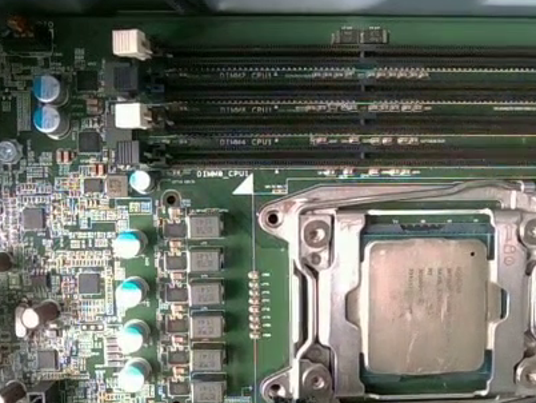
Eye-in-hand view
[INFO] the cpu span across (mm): 40
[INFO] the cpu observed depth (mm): 166
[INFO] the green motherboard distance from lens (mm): 166
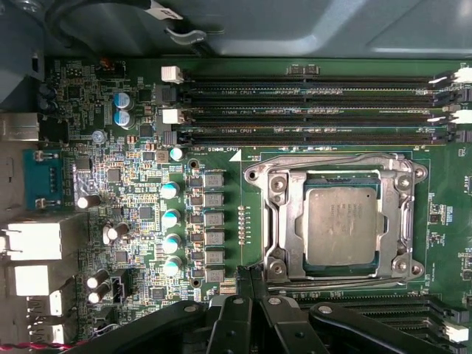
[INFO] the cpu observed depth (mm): 158
